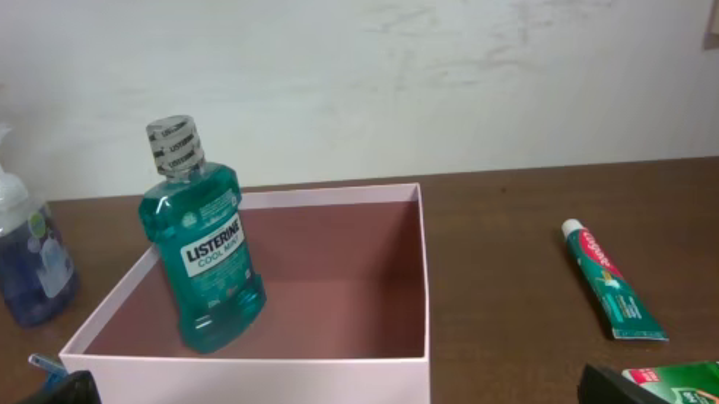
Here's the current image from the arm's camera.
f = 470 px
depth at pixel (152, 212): 30.6 cm
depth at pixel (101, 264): 50.0 cm
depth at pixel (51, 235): 42.0 cm
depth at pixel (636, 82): 56.3 cm
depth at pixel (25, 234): 39.2 cm
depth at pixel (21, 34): 57.7 cm
